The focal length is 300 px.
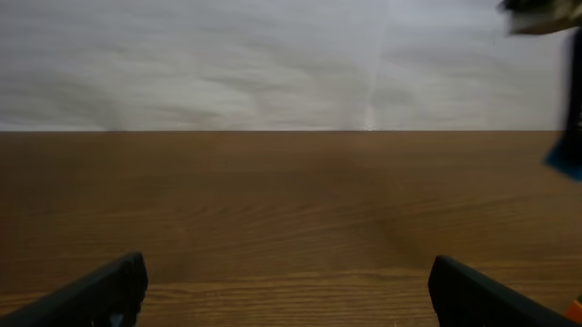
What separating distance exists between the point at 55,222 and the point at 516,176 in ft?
2.351

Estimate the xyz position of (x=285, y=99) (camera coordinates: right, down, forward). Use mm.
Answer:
(1, -136, 618)

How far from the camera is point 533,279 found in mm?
319

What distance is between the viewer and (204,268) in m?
0.315

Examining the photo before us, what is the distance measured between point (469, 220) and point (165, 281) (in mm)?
394

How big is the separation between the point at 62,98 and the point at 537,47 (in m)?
0.975

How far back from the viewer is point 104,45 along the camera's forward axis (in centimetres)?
53.3

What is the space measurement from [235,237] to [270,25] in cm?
39.5

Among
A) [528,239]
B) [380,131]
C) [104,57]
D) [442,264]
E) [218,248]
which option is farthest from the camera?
[380,131]

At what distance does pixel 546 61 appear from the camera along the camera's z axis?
634 mm

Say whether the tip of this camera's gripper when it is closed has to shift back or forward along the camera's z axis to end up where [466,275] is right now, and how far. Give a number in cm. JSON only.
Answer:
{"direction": "back", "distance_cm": 1.8}

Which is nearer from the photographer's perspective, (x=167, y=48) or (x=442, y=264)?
(x=442, y=264)

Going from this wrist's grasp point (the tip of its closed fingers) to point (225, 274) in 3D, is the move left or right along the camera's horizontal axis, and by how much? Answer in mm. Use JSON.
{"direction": "left", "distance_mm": 62}

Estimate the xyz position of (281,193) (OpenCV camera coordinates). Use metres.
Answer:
(-0.004, 0.044, 0.442)

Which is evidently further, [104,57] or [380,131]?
[380,131]

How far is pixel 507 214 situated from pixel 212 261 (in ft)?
1.355

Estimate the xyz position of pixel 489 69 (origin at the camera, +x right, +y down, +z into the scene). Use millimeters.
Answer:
(443, -205, 630)

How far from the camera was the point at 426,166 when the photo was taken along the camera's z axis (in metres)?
0.535

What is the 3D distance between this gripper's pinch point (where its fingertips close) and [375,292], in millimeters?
238

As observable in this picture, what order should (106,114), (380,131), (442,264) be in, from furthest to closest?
(380,131)
(106,114)
(442,264)

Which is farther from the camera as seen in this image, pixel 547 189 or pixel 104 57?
pixel 104 57

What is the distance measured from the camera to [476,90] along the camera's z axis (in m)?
0.651

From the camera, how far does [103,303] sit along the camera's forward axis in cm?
7.8

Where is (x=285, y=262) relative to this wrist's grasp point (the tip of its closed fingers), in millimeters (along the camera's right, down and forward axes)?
(2, 73, 229)

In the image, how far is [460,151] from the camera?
0.602 meters

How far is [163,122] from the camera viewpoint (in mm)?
614

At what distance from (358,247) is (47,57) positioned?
0.624 metres
